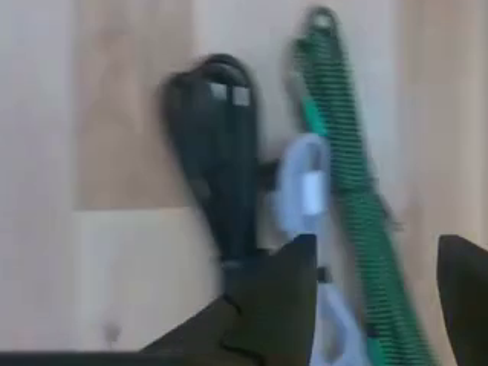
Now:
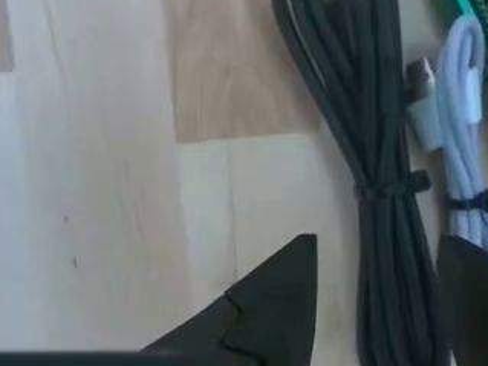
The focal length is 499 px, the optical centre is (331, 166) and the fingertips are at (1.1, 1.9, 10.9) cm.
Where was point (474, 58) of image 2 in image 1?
[316, 162]
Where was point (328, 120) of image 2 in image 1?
[197, 198]
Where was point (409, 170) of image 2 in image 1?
[259, 246]
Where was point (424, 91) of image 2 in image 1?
[280, 183]
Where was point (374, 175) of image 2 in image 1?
[225, 251]
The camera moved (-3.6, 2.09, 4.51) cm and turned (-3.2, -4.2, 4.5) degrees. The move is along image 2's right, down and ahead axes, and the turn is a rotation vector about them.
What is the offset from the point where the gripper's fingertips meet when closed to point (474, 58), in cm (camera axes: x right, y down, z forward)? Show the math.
Same point in image 1: (316, 162)
Lens distortion: small
Without the rotation = (316, 162) rotated by (3.2, 4.2, -4.5) degrees = (351, 134)
Parallax in x = 351 − 474 = -123 px
Pixels from centre = 351 − 331 = 20 px
Depth = (focal length × move right − pixels from centre × move ahead) ÷ parallax = (499 × (-3.6) − 20 × 4.51) ÷ (-123) = (-1796.4 − 90.2) ÷ (-123) = -1886.6 ÷ (-123) = 15.3 cm
Right of the camera = (x − centre x) × depth ÷ focal length = (474 − 331) × 15.3 ÷ 499 = 4.4 cm
Down from the camera = (y − centre y) × depth ÷ focal length = (58 − 166) × 15.3 ÷ 499 = -3.3 cm
Offset = (right, down, depth) − fingertips = (4.4, -3.3, 15.3) − (1.1, 1.9, 10.9) = (3.3, -5.2, 4.4) cm
Between the fingers? no
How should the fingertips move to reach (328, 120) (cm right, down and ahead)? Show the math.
Same point in image 1: (197, 198)
Lens distortion: small
Without the rotation = (197, 198) rotated by (3.2, 4.2, -4.5) degrees = (238, 179)
Parallax in x = 238 − 328 = -90 px
Pixels from centre = 238 − 331 = -93 px
Depth = (focal length × move right − pixels from centre × move ahead) ÷ parallax = (499 × (-3.6) − (-93) × 4.51) ÷ (-90) = (-1796.4 − (-419.43)) ÷ (-90) = -1376.97 ÷ (-90) = 15.3 cm
Right of the camera = (x − centre x) × depth ÷ focal length = (328 − 331) × 15.3 ÷ 499 = -0.1 cm
Down from the camera = (y − centre y) × depth ÷ focal length = (120 − 166) × 15.3 ÷ 499 = -1.4 cm
Offset = (right, down, depth) − fingertips = (-0.1, -1.4, 15.3) − (1.1, 1.9, 10.9) = (-1.2, -3.3, 4.4) cm
Between the fingers? no
